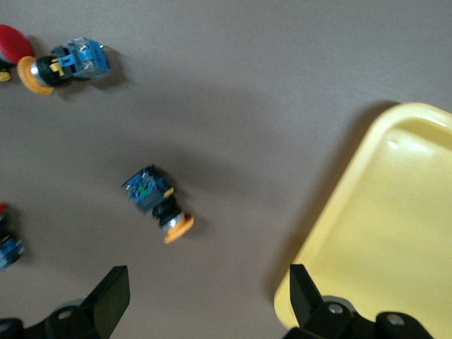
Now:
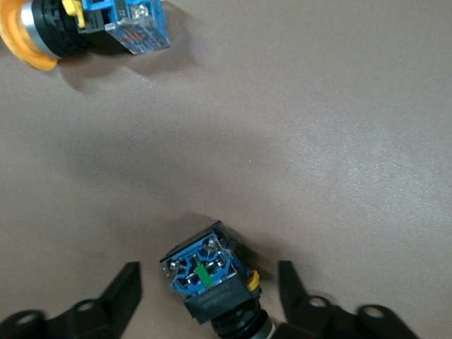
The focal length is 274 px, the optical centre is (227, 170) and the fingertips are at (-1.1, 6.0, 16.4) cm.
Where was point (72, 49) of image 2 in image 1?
[60, 83]
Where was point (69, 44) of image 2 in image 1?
[58, 81]
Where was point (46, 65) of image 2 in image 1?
[48, 91]
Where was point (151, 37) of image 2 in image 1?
[99, 72]
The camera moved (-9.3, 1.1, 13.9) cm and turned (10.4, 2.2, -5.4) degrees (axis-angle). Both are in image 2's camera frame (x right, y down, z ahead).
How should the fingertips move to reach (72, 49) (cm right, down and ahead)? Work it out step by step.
Same point in image 1: (60, 83)
Lens distortion: small
With the camera's turn undone = (60, 83) rotated by (-10.4, -2.2, 5.4) degrees = (60, 119)
Parallax in y = 119 − 49 = 70 px
Pixels from centre = 119 − 170 = -51 px
Depth = (focal length × move down − pixels from centre × move ahead) ÷ parallax = (274 × 1.1 − (-51) × 13.9) ÷ 70 = (301.4 − (-708.9)) ÷ 70 = 1010.3 ÷ 70 = 14.4 cm
Right of the camera ≈ -8.3 cm
Down from the camera ≈ -6.5 cm
Offset = (right, down, depth) − fingertips = (-8.3, -6.5, 14.4) − (-1.1, 6.0, 16.4) = (-7.2, -12.5, -2.0) cm
If I closed now, would that point be between the fingertips? no
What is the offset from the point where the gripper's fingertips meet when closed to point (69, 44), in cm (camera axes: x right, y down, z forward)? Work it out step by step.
Same point in image 1: (58, 81)
Lens distortion: small
With the camera's turn undone = (58, 81) rotated by (-10.4, -2.2, 5.4) degrees = (58, 117)
Parallax in y = 117 − 44 = 73 px
Pixels from centre = 117 − 170 = -53 px
Depth = (focal length × move down − pixels from centre × move ahead) ÷ parallax = (274 × 1.1 − (-53) × 13.9) ÷ 73 = (301.4 − (-736.7)) ÷ 73 = 1038.1 ÷ 73 = 14.2 cm
Right of the camera = (x − centre x) × depth ÷ focal length = (69 − 227) × 14.2 ÷ 274 = -8.2 cm
Down from the camera = (y − centre y) × depth ÷ focal length = (44 − 170) × 14.2 ÷ 274 = -6.5 cm
Offset = (right, down, depth) − fingertips = (-8.2, -6.5, 14.2) − (-1.1, 6.0, 16.4) = (-7.1, -12.5, -2.2) cm
If I closed now, would that point be between the fingertips? no
